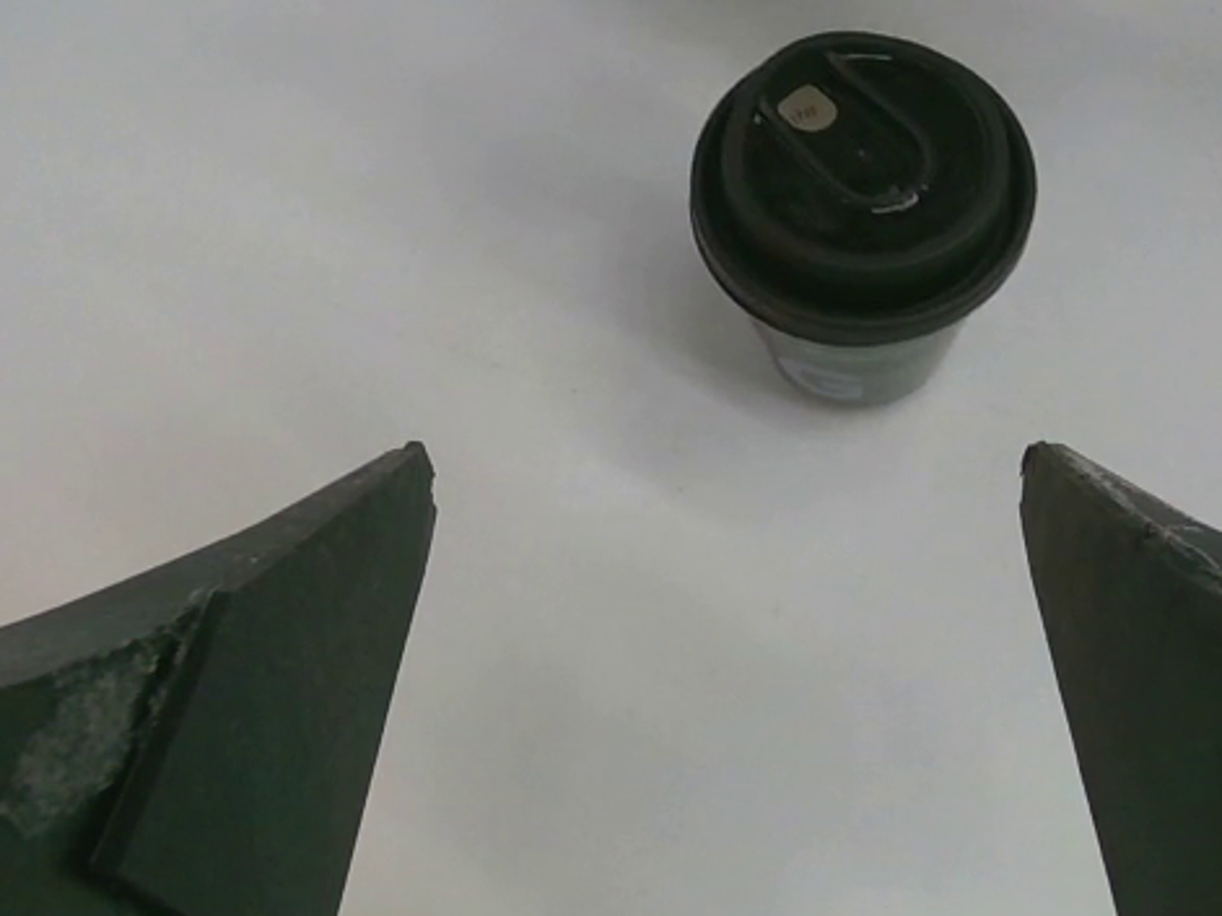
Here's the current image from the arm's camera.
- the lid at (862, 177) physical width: 0.09 metres
